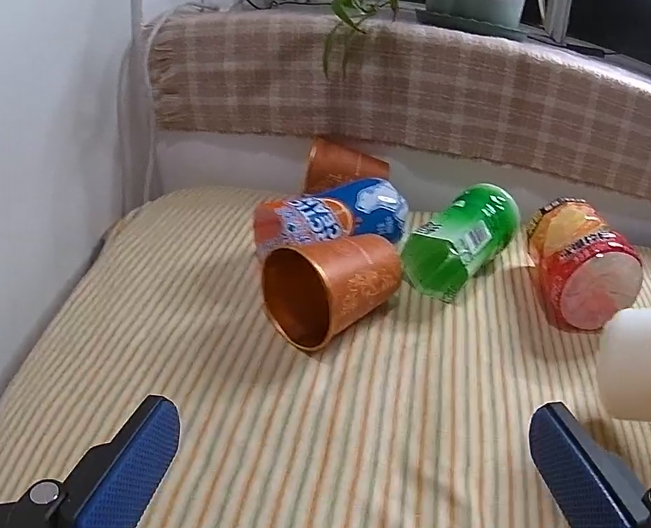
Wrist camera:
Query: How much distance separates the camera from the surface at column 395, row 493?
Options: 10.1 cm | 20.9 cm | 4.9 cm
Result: 20.9 cm
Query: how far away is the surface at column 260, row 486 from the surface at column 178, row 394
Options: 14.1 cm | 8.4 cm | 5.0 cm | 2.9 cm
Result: 8.4 cm
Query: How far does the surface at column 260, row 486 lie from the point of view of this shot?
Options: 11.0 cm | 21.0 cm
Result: 21.0 cm
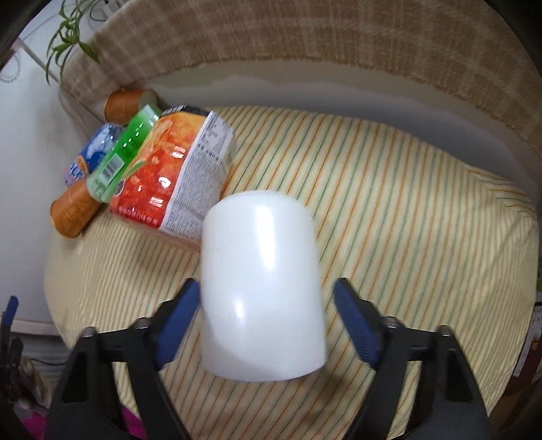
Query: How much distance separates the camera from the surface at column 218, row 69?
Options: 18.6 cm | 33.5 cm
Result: 18.6 cm
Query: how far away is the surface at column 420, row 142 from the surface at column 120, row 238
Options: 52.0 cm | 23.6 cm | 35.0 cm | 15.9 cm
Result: 35.0 cm
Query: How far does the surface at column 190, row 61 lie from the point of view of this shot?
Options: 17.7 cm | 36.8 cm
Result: 17.7 cm
